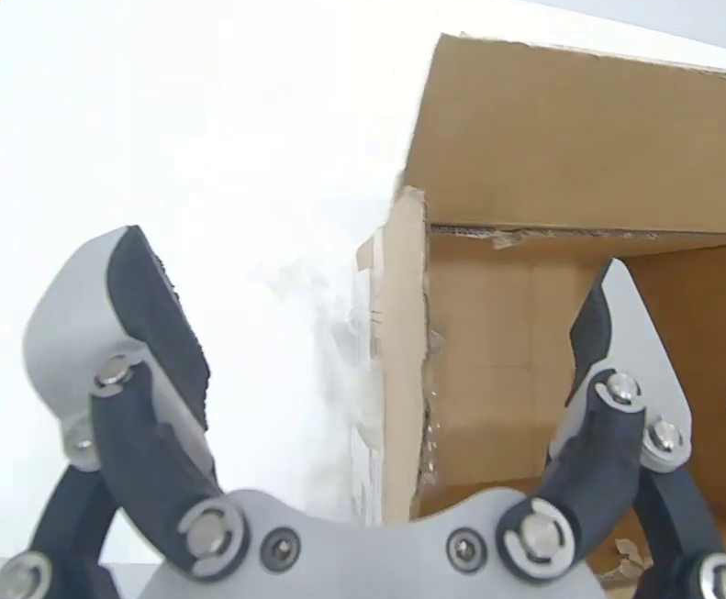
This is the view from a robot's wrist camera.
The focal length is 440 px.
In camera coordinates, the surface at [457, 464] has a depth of 43.4 cm.
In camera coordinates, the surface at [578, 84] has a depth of 18.5 cm.
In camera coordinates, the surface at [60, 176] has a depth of 38.6 cm.
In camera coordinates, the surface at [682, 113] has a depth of 20.2 cm.
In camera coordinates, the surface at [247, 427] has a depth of 41.4 cm.
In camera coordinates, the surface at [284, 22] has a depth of 41.6 cm.
